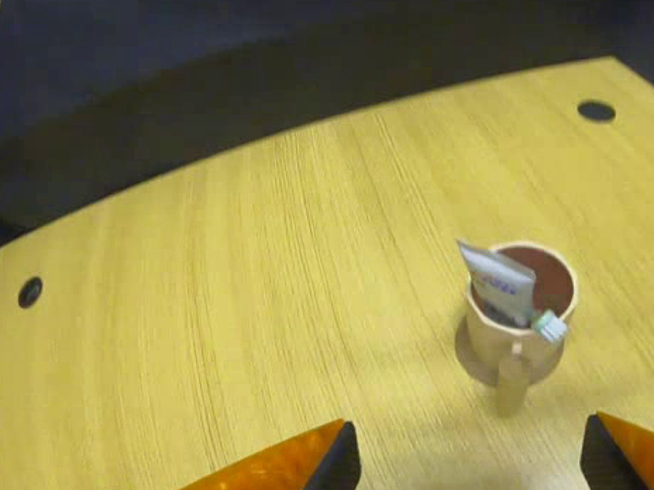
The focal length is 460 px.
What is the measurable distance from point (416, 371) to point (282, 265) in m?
0.15

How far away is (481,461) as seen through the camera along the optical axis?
0.25m

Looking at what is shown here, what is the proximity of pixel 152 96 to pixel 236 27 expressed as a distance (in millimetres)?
103

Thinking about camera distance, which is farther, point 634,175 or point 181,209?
point 181,209

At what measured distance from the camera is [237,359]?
34.5cm

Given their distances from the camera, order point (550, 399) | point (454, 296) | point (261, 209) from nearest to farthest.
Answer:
1. point (550, 399)
2. point (454, 296)
3. point (261, 209)

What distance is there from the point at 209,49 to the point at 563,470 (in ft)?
1.50

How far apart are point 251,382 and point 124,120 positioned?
289mm

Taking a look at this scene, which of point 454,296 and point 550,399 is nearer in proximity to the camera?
point 550,399

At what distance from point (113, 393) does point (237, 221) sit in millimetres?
218

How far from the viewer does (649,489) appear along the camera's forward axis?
0.235 ft

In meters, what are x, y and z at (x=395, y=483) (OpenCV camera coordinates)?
(0.034, 0.182, 0.263)

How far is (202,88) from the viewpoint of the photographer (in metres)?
0.38

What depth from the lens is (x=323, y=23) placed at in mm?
346

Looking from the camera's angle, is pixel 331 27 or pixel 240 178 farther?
pixel 240 178

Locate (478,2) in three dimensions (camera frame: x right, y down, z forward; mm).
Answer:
(118, -253, 337)

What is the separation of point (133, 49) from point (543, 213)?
39.5 centimetres

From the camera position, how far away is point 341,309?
342 mm

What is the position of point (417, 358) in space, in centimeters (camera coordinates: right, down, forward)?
(6.1, 9.2, 30.6)

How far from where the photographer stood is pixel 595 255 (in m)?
0.30

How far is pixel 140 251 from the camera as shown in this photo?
0.42 meters

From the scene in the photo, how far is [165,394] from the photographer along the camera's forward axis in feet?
1.15

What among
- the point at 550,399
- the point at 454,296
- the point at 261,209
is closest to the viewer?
the point at 550,399
